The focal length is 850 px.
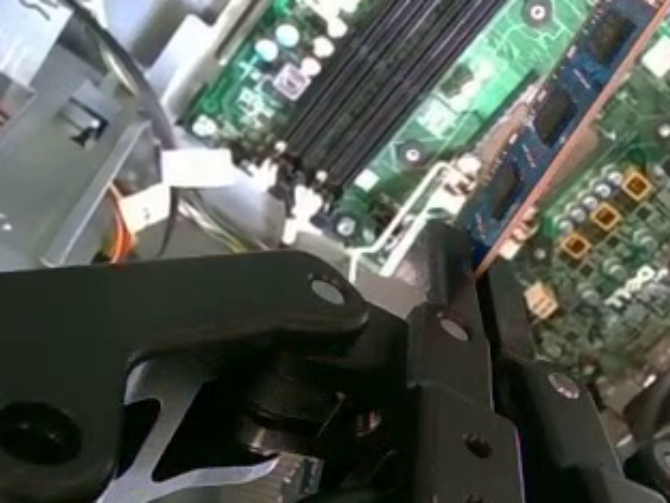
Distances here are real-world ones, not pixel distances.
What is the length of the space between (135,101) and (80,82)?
0.022 meters

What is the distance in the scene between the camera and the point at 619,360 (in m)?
0.399

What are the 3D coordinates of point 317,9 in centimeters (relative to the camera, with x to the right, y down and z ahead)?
(-0.5, -8.4, 30.3)

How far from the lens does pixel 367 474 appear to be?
0.329 feet

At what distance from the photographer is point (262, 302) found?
10.4 cm

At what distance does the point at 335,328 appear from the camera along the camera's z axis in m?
0.109

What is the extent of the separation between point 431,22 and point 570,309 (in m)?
0.146

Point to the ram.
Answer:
[574, 88]

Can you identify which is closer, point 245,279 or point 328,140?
point 245,279

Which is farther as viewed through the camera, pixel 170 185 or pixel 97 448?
pixel 170 185

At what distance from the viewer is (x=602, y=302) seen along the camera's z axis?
38.5 cm

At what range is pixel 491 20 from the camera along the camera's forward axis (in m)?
0.327

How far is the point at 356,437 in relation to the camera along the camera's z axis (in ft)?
0.357

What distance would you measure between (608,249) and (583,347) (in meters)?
0.054

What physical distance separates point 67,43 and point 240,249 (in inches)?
4.16

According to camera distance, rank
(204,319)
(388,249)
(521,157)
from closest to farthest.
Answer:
(204,319)
(521,157)
(388,249)

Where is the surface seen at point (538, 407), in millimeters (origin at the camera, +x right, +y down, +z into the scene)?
(27, 21, 110)

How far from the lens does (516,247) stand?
364mm
